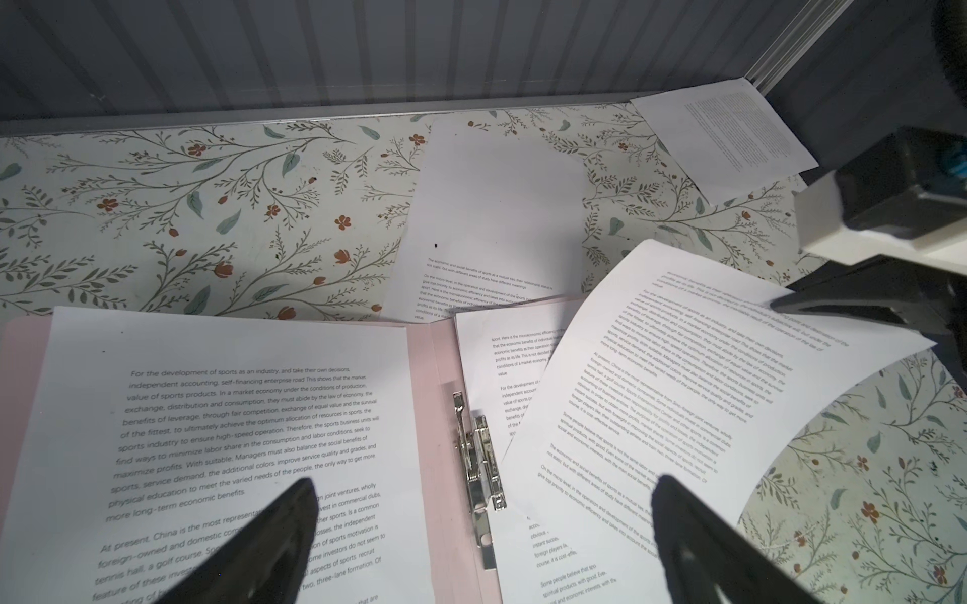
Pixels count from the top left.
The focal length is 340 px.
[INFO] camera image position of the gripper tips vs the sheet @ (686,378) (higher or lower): lower
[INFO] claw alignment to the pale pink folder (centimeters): left by 1.6, down by 20.5
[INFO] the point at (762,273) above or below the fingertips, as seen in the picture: above
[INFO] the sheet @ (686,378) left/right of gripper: right
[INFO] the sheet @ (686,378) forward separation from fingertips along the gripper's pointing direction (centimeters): 15.9
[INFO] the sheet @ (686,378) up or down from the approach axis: down
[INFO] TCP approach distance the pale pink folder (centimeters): 8.2
